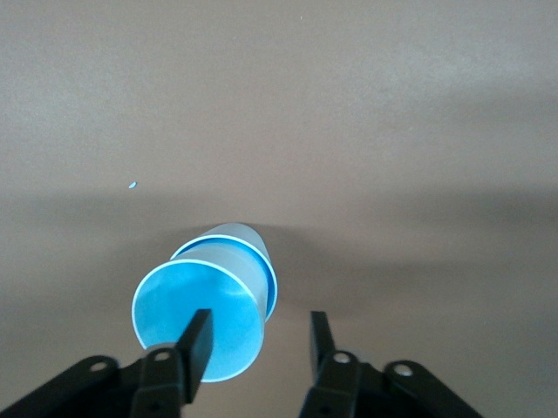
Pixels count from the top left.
Right now, the blue cup @ (x=225, y=261) is 1.8 in from the gripper tips.
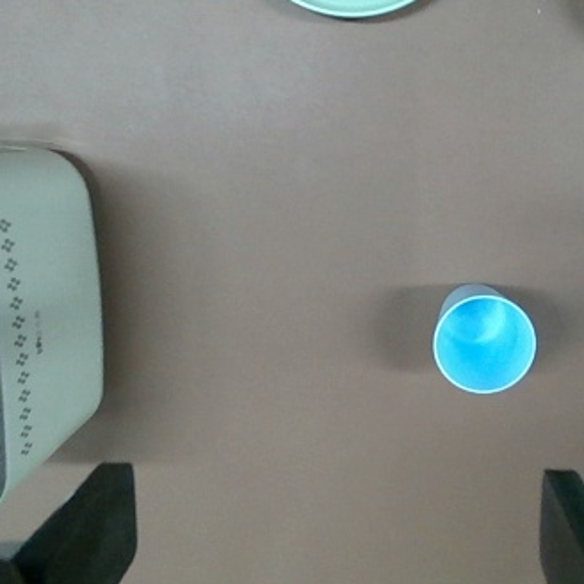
Right now, the blue cup @ (x=481, y=337) is 17.0 in from the gripper tips.
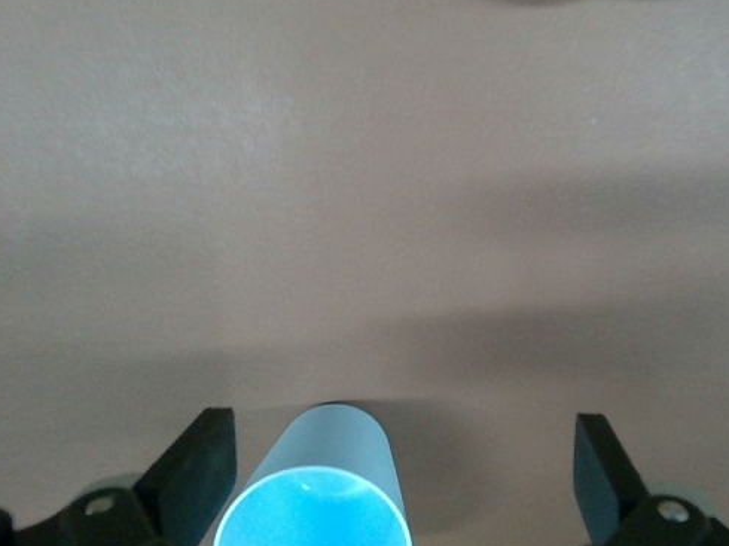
Right now, the cup @ (x=320, y=509) is 6.3 in from the gripper tips.
